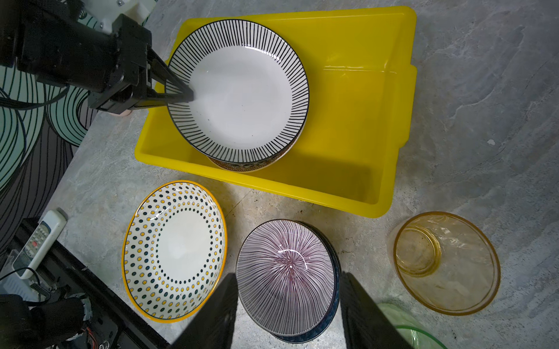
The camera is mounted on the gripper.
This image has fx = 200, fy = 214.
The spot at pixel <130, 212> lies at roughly 0.403 metres from the camera.
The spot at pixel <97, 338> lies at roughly 0.344 metres from the camera.
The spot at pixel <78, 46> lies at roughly 0.178 metres from the camera.
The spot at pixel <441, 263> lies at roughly 0.249 metres from the camera.
